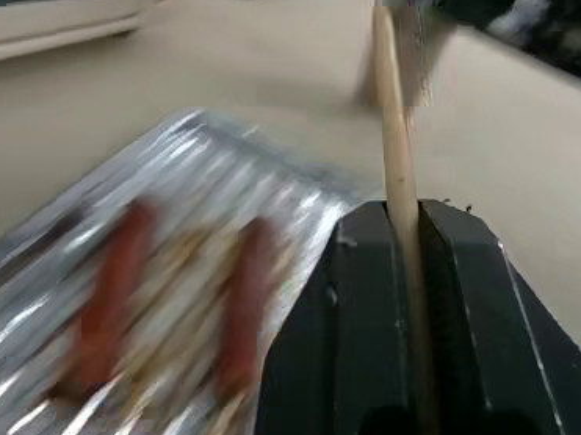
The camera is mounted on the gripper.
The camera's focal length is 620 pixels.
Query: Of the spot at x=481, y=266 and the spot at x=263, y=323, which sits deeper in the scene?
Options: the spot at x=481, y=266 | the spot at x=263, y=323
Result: the spot at x=263, y=323
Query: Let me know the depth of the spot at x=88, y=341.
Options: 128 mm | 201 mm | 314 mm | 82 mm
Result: 201 mm
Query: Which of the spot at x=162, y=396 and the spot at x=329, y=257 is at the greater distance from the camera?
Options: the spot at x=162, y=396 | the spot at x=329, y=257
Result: the spot at x=162, y=396
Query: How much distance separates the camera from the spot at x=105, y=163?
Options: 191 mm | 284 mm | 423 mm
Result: 284 mm
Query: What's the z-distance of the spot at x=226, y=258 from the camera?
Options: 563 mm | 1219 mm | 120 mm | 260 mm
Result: 260 mm
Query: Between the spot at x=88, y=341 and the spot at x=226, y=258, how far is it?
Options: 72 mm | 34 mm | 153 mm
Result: 72 mm
